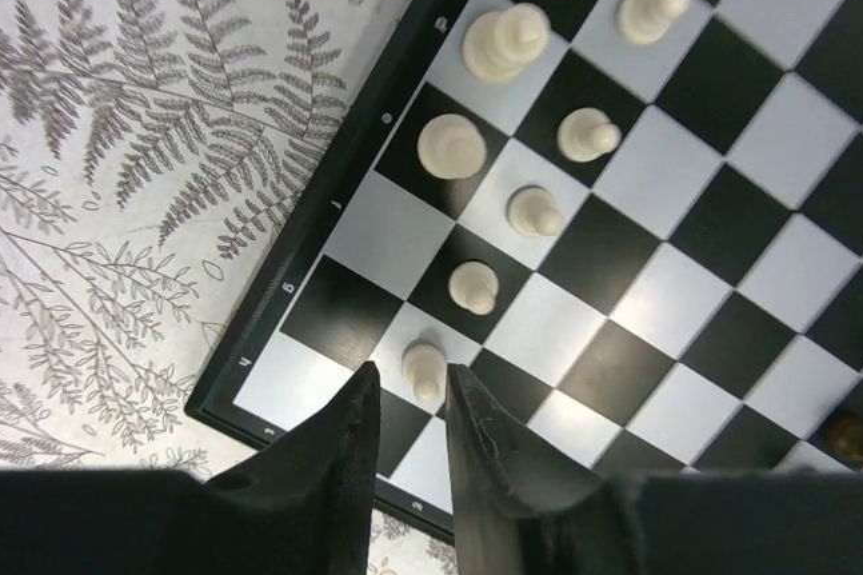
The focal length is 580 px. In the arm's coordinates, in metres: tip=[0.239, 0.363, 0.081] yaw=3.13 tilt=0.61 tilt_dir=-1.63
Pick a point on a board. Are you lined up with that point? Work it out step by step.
Board: at (708, 320)
Where the gripper would land, going straight down: (410, 322)
Gap right in the picture ≈ 0.105 m
Gap up in the picture ≈ -0.002 m
Picture right, in the arm's axes = (cos(yaw), sin(yaw)) = (cos(3.13), sin(3.13)) = (-1.000, 0.012)
Picture up, in the arm's axes = (-sin(yaw), cos(yaw)) = (-0.012, -1.000)
Move = gap right · picture right + gap up · picture up = 0.105 · (-1.000, 0.012) + (-0.002) · (-0.012, -1.000) = (-0.105, 0.003) m
New position = tip + move = (0.239, 0.363) + (-0.105, 0.003) = (0.134, 0.366) m
Length of the move = √((-0.105)² + 0.003²) = 0.105 m
Lined up (within 0.02 m)? 0.105 ≥ 0.02, so no
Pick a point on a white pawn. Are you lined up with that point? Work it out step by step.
White pawn: at (646, 30)
Where the gripper would land, going straight down: (410, 322)
Gap right in the picture ≈ 0.070 m
Gap up in the picture ≈ 0.091 m
Picture right, in the arm's axes = (cos(yaw), sin(yaw)) = (cos(3.13), sin(3.13)) = (-1.000, 0.012)
Picture up, in the arm's axes = (-sin(yaw), cos(yaw)) = (-0.012, -1.000)
Move = gap right · picture right + gap up · picture up = 0.070 · (-1.000, 0.012) + 0.091 · (-0.012, -1.000) = (-0.071, -0.090) m
New position = tip + move = (0.239, 0.363) + (-0.071, -0.090) = (0.168, 0.273) m
Length of the move = √((-0.071)² + (-0.090)²) = 0.115 m
Lined up (within 0.02 m)? 0.115 ≥ 0.02, so no
